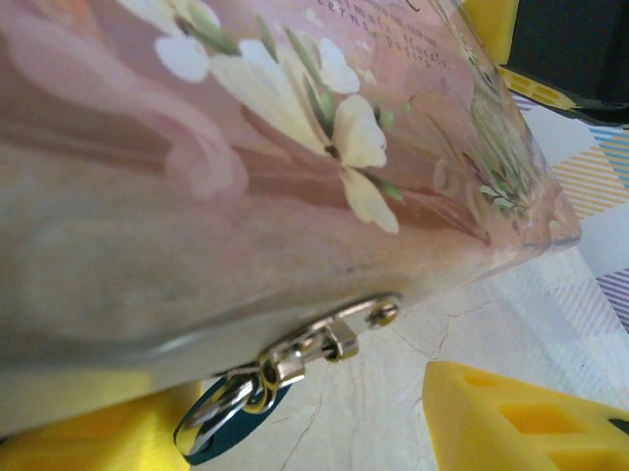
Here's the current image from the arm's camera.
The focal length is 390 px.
Q1. Find the distance between the spot at (401, 327) and the camera.
A1. 0.183 m

Q2. The spot at (589, 390) further away than the spot at (324, 377)?
A2. yep

Q3. Give me the range from the camera to the spot at (574, 122).
A3. 0.533 m

Q4. Estimate depth: the spot at (587, 328).
A4. 0.390 m

